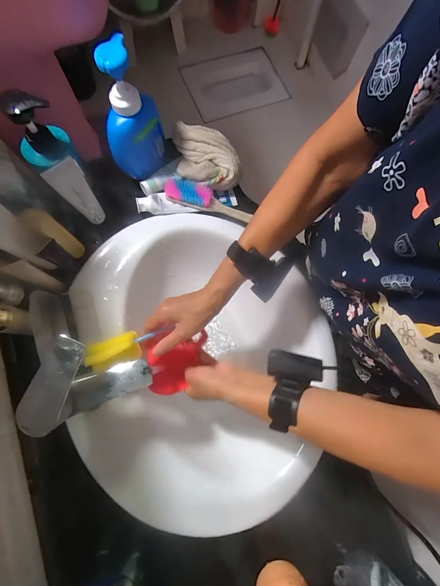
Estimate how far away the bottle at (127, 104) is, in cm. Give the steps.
Edge pixels: (112, 35), (147, 178)
Actual size ~ 24.9 cm
Apparent size = sqrt((147 - 112)**2 + (178 - 35)**2) = 147 px
Focal length ~ 270 px
Depth = focal length * actual size / apparent size = 270 * 24.9 / 147 = 45.7 cm
